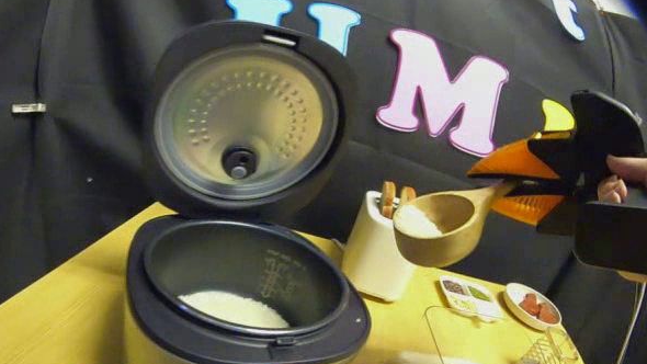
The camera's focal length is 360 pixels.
<question>How much distance lies between the white chopstick holder at pixel column 377, row 256 and the rice cooker at pixel column 239, row 334, point to point? Use cm. Use a full sentence.</question>
<answer>The vector from the white chopstick holder at pixel column 377, row 256 to the rice cooker at pixel column 239, row 334 has a length of 41.6 centimeters.</answer>
<question>Looking at this photo, is the rice cooker at pixel column 239, row 334 farther from the camera than the surface at column 189, row 167?</question>
<answer>nope</answer>
<question>Tell me how far into the scene the white chopstick holder at pixel column 377, row 256 sits, measured from the camera. Use cm. Use a full sentence.</question>
<answer>Relative to the camera, the white chopstick holder at pixel column 377, row 256 sits at a depth of 61.7 centimeters.</answer>
<question>Depth estimate for the surface at column 42, row 79, please. Use cm. Use a full sentence.</question>
<answer>The surface at column 42, row 79 has a depth from the camera of 69.2 centimeters.</answer>
